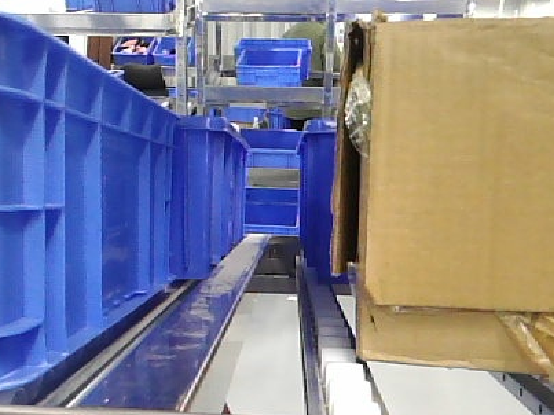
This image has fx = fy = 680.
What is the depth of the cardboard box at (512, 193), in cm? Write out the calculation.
Physical size ~ 18.8 cm
Edges: (512, 19), (512, 370)
Apparent size = 370 - 19 = 351 px
Distance = focal length * physical size / apparent size = 680 * 18.8 / 351 = 36.4 cm
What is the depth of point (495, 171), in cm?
36.7
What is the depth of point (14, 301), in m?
0.317
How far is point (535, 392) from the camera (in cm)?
40.7
